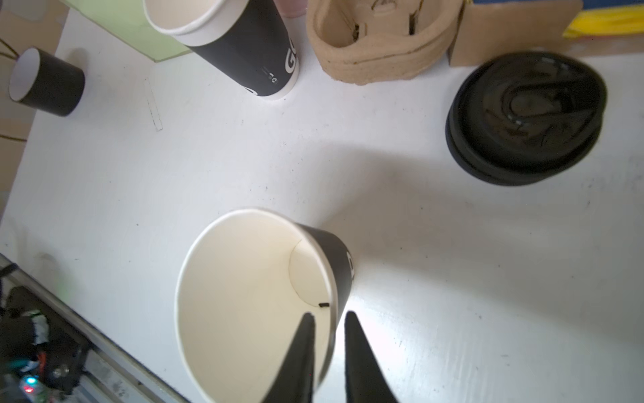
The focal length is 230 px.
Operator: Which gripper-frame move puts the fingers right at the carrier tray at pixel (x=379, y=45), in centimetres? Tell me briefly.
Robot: 3.4 centimeters right, 10.3 centimeters up and 10.9 centimeters forward to get there.
